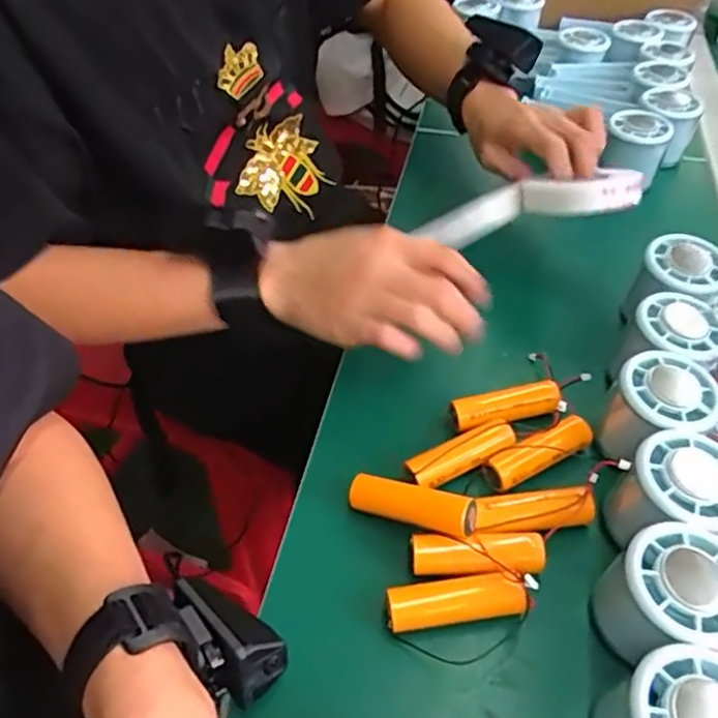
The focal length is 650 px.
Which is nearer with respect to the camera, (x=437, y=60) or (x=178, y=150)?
(x=178, y=150)

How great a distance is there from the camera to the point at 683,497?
0.329 metres

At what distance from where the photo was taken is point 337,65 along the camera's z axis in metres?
1.310

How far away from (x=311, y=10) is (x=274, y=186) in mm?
195

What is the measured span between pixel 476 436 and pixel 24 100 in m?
0.354

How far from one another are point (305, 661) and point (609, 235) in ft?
1.590

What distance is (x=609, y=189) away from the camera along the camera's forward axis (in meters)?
0.452

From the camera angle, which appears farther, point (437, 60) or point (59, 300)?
point (437, 60)

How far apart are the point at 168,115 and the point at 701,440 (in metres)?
0.422

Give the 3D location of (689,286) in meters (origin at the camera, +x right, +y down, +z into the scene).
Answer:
(0.224, -0.050, 0.444)

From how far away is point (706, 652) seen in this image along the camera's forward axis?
0.277 m

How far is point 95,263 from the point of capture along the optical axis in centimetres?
45.7

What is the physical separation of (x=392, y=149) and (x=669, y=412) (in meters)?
1.044

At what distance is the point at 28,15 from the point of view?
0.401m

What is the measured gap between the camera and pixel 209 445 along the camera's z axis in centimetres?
70.8

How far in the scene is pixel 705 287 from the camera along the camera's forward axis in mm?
443

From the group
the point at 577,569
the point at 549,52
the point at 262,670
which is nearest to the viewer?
the point at 262,670

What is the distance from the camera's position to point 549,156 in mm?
497

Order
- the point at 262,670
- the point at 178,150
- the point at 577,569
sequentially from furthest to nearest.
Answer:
the point at 178,150 → the point at 577,569 → the point at 262,670

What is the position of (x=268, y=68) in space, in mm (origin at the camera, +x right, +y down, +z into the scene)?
(-81, -261, 588)

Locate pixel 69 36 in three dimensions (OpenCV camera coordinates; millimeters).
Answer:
(-186, -207, 421)

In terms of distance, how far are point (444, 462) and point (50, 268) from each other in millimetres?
303

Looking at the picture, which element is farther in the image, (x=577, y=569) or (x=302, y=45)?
(x=302, y=45)
